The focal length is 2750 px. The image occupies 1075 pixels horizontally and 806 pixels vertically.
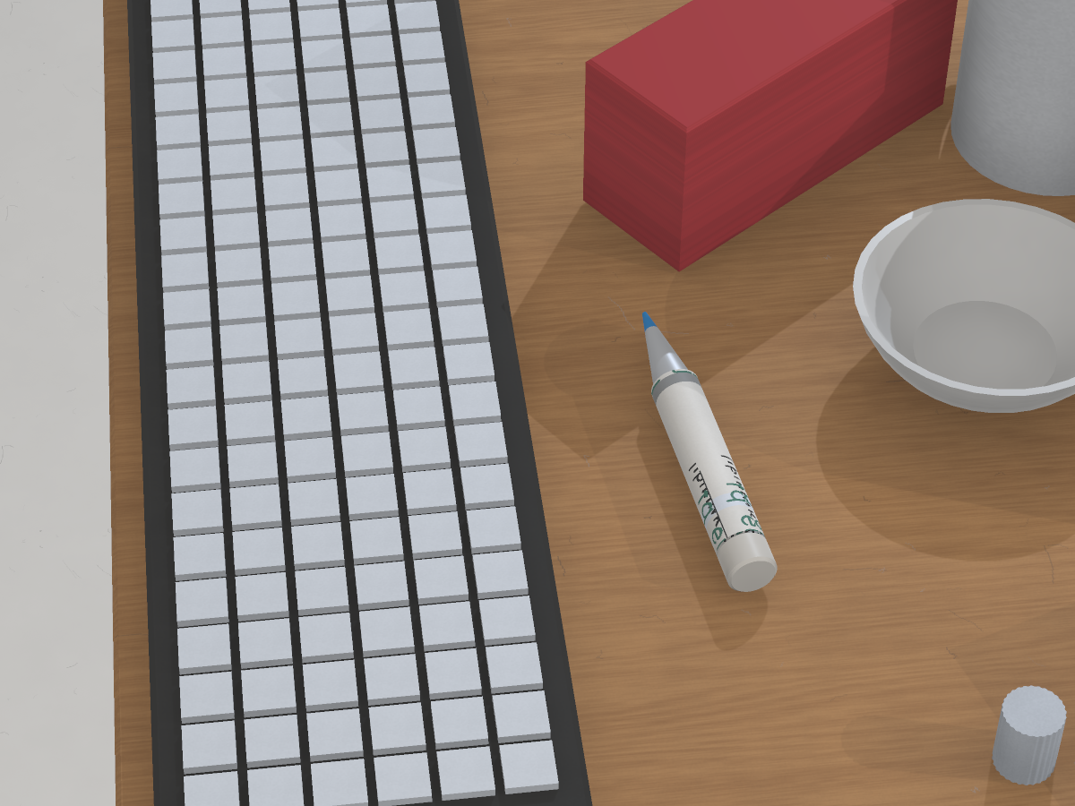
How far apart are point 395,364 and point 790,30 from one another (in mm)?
189

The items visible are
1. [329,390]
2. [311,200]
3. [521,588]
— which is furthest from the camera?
[311,200]

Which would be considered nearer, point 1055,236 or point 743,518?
point 743,518

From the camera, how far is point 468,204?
1003 mm

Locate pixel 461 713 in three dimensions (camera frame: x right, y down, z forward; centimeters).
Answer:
(-2.3, 9.5, 84.0)

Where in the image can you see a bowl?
(975, 303)

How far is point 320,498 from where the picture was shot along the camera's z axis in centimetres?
90.0

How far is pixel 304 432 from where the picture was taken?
3.020 feet

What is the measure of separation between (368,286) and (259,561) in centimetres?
13.0

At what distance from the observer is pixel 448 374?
93.9 cm

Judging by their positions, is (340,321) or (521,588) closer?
(521,588)

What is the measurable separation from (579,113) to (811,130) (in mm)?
101

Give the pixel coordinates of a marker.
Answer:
(708, 467)

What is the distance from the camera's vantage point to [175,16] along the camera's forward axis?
42.27 inches

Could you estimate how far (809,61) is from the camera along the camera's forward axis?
3.208 feet

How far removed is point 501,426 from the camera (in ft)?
3.026

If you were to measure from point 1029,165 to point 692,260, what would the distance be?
0.133 m

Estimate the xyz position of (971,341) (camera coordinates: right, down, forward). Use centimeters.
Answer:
(15.3, -2.2, 96.9)

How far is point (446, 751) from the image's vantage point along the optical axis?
83.0 cm
